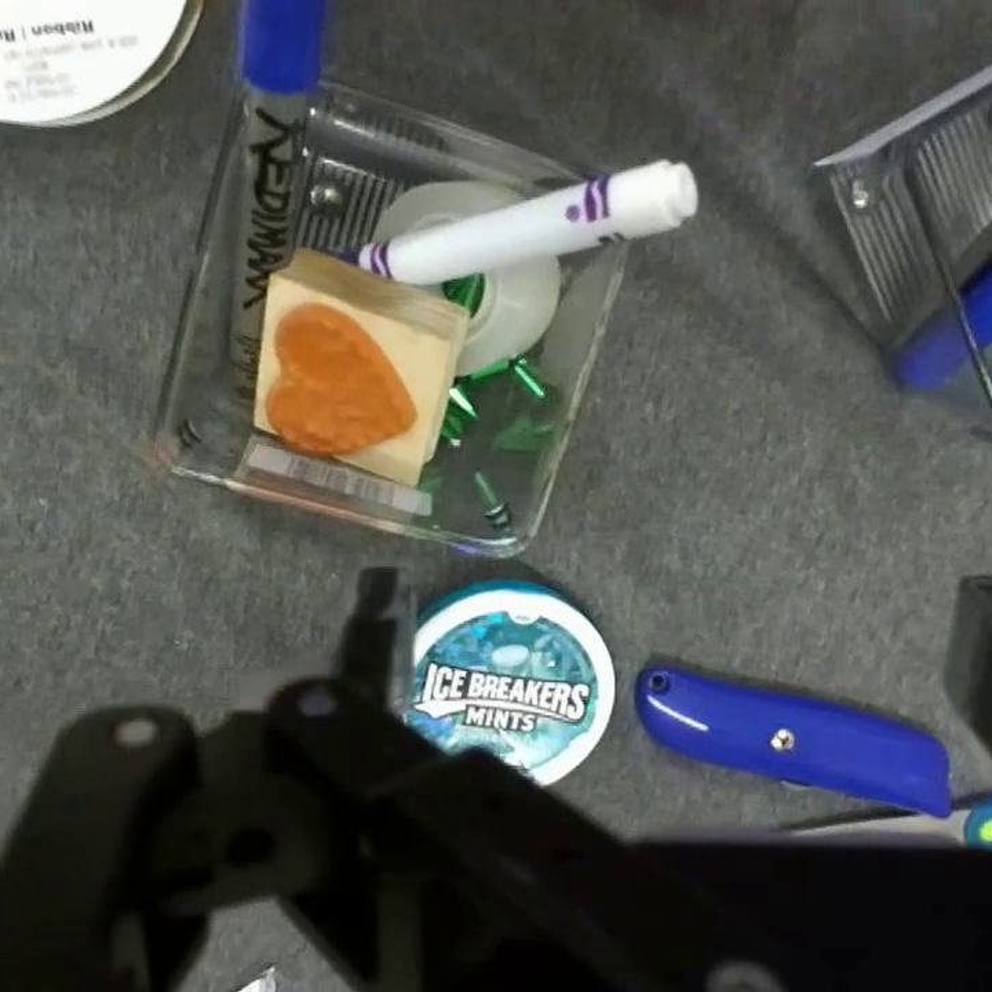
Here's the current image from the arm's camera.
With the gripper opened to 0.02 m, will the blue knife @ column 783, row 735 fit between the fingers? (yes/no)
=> No.
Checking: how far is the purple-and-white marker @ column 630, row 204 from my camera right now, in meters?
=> Depth: 0.231 m.
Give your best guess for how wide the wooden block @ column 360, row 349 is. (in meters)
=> Something like 0.050 m.
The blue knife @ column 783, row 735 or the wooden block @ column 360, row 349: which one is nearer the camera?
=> the wooden block
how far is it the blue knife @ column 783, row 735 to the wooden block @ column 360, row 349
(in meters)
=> 0.219 m
